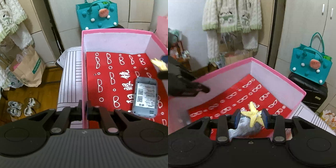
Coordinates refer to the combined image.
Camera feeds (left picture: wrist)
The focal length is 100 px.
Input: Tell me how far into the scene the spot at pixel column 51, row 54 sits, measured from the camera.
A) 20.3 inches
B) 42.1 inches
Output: B
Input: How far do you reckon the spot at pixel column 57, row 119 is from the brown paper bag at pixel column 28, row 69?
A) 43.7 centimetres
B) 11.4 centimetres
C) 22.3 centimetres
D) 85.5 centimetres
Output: D
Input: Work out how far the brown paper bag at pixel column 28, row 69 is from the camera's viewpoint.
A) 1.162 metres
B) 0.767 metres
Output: B
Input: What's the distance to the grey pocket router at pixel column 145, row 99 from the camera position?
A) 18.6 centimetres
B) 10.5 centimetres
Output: A
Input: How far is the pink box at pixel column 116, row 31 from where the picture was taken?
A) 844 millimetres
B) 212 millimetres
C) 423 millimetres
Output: B
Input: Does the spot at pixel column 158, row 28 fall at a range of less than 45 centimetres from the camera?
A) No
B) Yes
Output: A
